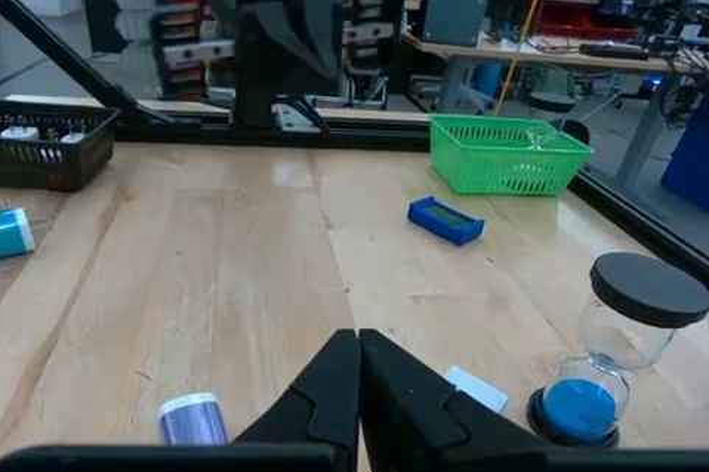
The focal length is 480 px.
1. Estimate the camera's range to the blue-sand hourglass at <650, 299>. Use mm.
201mm
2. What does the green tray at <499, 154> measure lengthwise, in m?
0.162m
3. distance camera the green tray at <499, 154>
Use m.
0.494m
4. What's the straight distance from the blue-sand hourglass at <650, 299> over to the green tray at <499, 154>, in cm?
32.4cm
